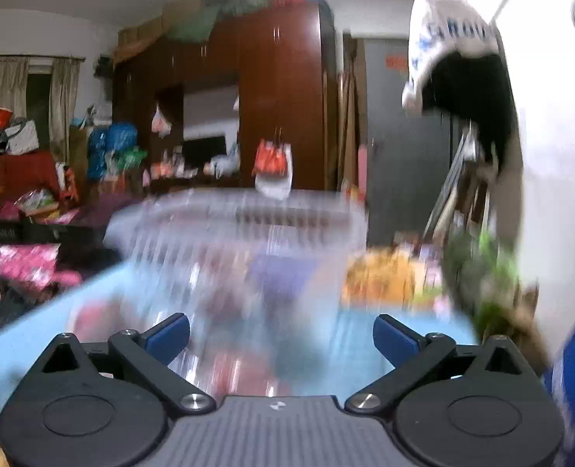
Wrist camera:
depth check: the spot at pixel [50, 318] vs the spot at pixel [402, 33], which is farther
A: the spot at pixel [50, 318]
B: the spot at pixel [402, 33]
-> B
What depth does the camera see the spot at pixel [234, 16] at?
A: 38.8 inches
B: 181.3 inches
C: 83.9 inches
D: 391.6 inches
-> C
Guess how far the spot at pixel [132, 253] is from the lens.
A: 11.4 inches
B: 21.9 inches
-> A
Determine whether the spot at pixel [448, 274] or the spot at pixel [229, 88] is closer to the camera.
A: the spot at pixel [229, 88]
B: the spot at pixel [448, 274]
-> B
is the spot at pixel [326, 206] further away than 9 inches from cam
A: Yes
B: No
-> A
